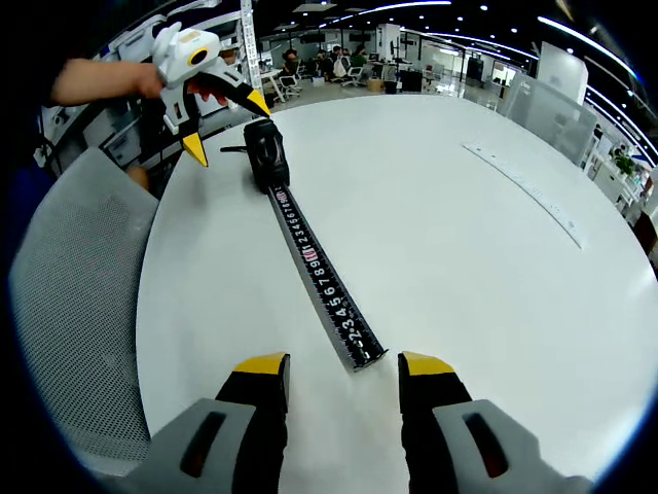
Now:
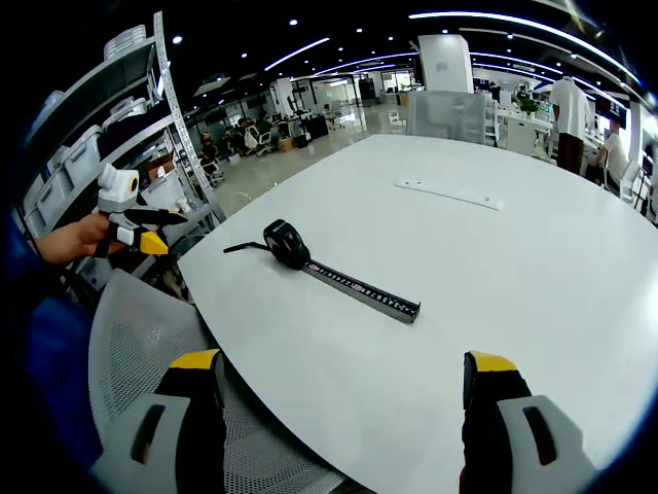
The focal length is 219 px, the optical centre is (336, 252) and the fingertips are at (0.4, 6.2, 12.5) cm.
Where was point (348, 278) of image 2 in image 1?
[309, 233]
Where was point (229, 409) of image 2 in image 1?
[116, 320]
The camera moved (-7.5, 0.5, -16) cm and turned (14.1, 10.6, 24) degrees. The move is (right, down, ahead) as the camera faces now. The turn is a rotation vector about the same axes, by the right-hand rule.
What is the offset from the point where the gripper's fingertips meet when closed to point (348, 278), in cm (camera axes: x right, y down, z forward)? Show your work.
Match in image 1: (309, 233)
Lens distortion: small
Corrected for the turn = (309, 233) rotated by (-14.1, -10.6, -24) degrees = (272, 308)
Shift in x = 272 - 348 = -76 px
Pixels from centre = 272 - 336 = -64 px
Depth = (focal length * move right - pixels from centre * move ahead) / shift = (219 * (-7.5) - (-64) * (-16)) / (-76) = (-1642.5 - 1024) / (-76) = -2666.5 / (-76) = 35.1 cm
Right of the camera = (x - centre x) * depth / focal length = (348 - 336) * 35.1 / 219 = 1.9 cm
Down from the camera = (y - centre y) * depth / focal length = (278 - 252) * 35.1 / 219 = 4.2 cm
Offset = (right, down, depth) - fingertips = (1.9, 4.2, 35.1) - (0.4, 6.2, 12.5) = (1.5, -2.0, 22.6) cm
Between the fingers? no
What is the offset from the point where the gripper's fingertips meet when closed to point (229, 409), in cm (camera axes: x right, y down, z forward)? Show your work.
Match in image 1: (116, 320)
Lens distortion: too large to triangulate
Depth by eye ~ 21.7 cm
Right of the camera ~ -14.8 cm
Down from the camera ~ 21.6 cm
Offset = (right, down, depth) - fingertips = (-14.8, 21.6, 21.7) - (0.4, 6.2, 12.5) = (-15.2, 15.4, 9.2) cm
Between the fingers? no
